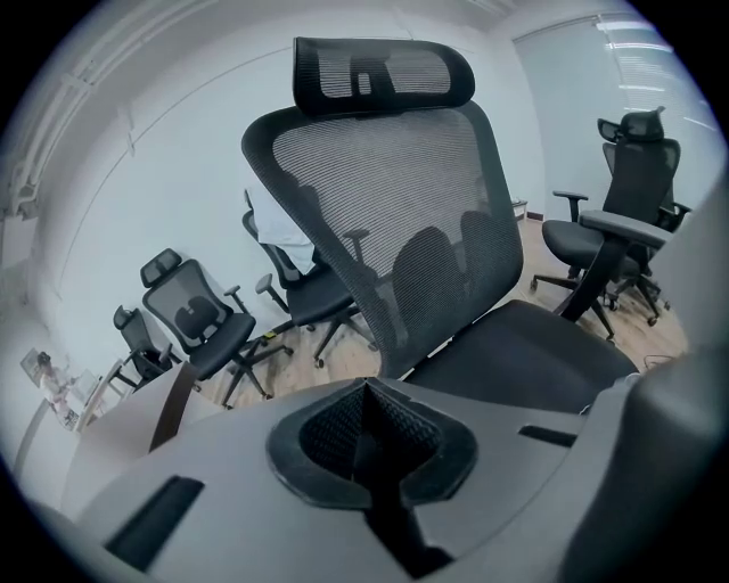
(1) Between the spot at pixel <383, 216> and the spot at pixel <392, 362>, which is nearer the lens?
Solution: the spot at pixel <383, 216>
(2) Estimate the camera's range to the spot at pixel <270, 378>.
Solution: 1.092m
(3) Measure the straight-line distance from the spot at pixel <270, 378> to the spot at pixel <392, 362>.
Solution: 1.194m
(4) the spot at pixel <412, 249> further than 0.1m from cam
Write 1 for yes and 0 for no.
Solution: 1
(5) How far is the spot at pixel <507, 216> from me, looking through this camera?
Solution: 0.308m
